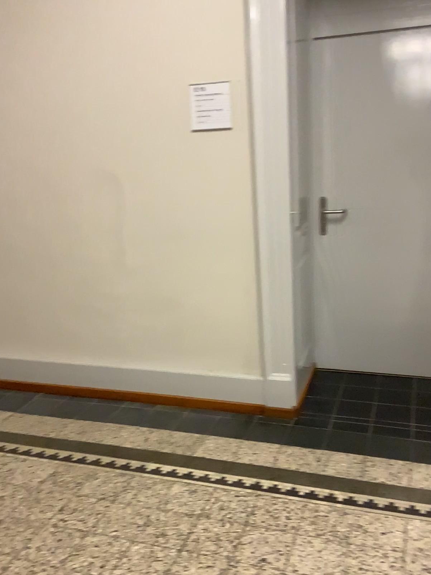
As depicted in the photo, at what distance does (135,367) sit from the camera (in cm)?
336

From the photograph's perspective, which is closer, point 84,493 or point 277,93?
point 84,493

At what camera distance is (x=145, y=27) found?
9.24ft

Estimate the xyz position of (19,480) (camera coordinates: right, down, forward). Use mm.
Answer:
(-917, 904, 2661)

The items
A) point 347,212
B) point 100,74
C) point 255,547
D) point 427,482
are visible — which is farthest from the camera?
point 347,212

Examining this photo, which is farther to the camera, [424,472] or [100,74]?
[100,74]

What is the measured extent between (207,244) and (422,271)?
1.29 meters

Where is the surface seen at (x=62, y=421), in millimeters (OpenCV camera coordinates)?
(-858, 752, 3191)

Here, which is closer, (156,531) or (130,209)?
(156,531)

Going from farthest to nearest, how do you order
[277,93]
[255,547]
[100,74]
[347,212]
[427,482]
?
[347,212]
[100,74]
[277,93]
[427,482]
[255,547]

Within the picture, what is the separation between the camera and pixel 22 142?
3229mm

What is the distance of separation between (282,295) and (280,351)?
1.03 feet

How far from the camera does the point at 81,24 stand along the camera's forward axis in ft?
9.60

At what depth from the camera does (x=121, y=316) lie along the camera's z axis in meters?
3.31

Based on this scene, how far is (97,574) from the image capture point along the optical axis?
2046mm

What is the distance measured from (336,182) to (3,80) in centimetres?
196

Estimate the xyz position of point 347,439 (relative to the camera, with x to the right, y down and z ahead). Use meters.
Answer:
(0.65, 0.76, 2.80)

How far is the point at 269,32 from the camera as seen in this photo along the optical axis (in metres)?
2.58

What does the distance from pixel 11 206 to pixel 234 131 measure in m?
1.46

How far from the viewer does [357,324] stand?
3.53m

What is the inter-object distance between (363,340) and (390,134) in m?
1.25

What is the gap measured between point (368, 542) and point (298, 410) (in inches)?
42.0

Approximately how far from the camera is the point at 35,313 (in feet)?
11.6
